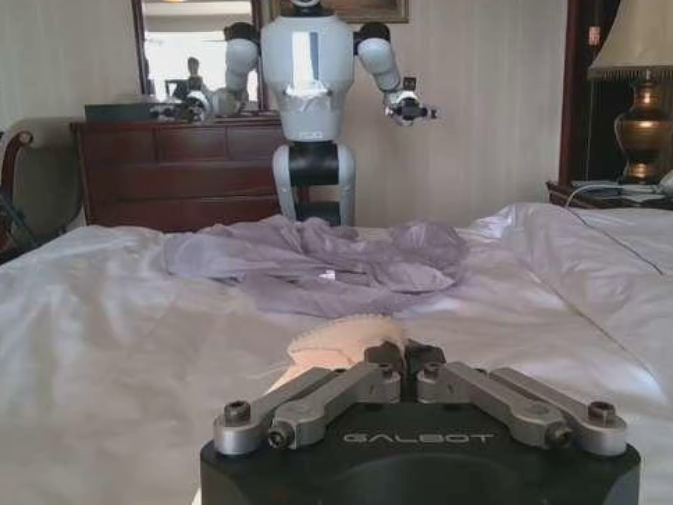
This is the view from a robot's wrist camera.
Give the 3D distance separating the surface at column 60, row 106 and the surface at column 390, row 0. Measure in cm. 200.7 centimeters
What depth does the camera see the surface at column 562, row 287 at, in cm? 90.6 centimeters
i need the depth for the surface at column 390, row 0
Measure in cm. 308.4 centimeters
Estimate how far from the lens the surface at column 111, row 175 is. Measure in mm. 2833 millimeters
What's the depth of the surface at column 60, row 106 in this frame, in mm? 3212 millimeters
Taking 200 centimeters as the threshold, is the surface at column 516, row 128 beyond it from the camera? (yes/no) Yes
